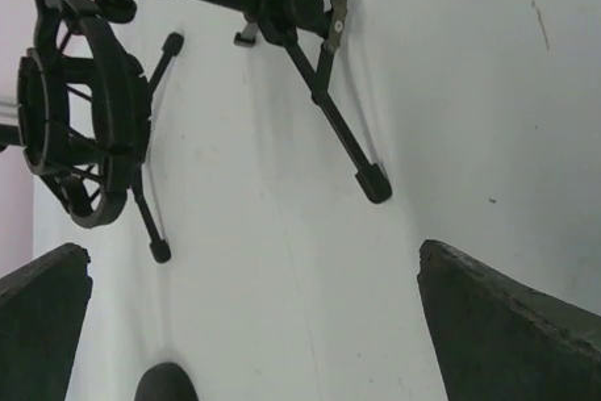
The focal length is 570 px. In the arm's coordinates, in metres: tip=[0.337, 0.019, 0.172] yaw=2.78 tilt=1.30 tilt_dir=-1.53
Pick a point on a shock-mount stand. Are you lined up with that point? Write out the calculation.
Shock-mount stand: pixel (86, 166)
Where the gripper would land if lowered straight down: (561, 269)
Gap right in the image ≈ -0.101 m
Gap up in the image ≈ 0.041 m
Image right, in the arm's axes = (cos(yaw), sin(yaw)) = (cos(2.78), sin(2.78)) = (-0.935, 0.354)
Image up, in the arm's axes = (-sin(yaw), cos(yaw)) = (-0.354, -0.935)
Move = gap right × image right + gap up × image up = -0.101 × (-0.935, 0.354) + 0.041 × (-0.354, -0.935) = (0.080, -0.074) m
New position = tip + move = (0.337, 0.019) + (0.080, -0.074) = (0.417, -0.055) m
Distance to move = √(0.080² + (-0.074)²) = 0.109 m
Lined up (within 0.02 m)? 0.109 ≥ 0.02, so no
